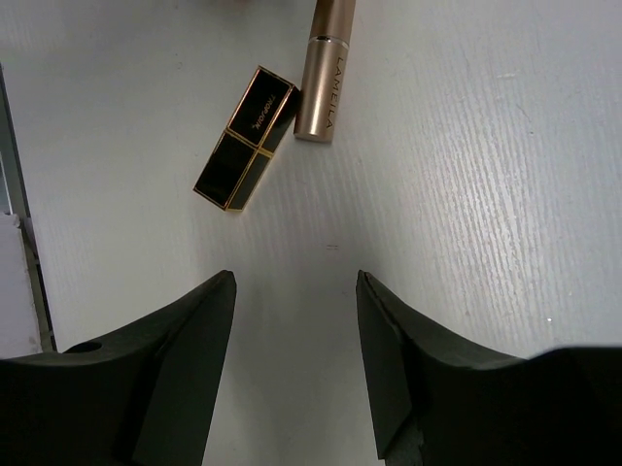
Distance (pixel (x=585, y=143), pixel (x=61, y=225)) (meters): 0.309
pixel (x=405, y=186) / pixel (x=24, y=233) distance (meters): 0.255
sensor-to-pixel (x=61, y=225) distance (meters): 0.253
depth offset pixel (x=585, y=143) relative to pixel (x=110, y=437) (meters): 0.116
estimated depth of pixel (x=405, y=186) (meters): 0.199
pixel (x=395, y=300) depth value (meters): 0.114
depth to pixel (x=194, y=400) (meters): 0.100
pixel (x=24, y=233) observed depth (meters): 0.259
